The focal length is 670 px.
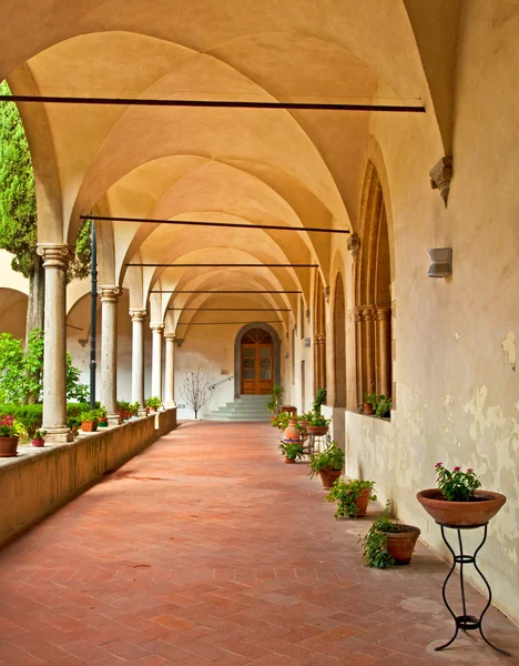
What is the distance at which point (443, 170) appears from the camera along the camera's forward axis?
4.78m

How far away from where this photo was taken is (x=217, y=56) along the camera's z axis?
700 centimetres

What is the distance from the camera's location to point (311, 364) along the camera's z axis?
15.1 metres

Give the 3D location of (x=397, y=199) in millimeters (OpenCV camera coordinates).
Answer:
(1343, -1300, 6559)

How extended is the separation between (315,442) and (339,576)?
888cm

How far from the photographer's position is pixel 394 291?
6809 mm

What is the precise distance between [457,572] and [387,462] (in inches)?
91.0

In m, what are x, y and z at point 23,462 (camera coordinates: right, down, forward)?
(-2.09, 1.15, 5.99)

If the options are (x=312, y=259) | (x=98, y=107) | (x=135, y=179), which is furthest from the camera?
(x=312, y=259)

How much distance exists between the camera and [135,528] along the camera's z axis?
6.11 metres

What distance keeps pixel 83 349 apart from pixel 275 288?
30.1 ft

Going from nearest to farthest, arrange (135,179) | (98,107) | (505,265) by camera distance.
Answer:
(505,265) → (98,107) → (135,179)

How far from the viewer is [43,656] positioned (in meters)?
3.19

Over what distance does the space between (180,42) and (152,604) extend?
523 cm

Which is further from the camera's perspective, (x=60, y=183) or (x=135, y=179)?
(x=135, y=179)

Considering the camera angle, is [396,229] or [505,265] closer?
[505,265]

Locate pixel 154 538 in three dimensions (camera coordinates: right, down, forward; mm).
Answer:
(-885, 1736, 5691)

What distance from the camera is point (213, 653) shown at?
3199 mm

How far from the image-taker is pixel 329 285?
11602 millimetres

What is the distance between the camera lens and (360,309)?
886cm

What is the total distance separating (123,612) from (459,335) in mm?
2749

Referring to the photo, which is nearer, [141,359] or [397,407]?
[397,407]

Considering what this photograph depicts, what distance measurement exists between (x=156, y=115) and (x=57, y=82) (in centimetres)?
160
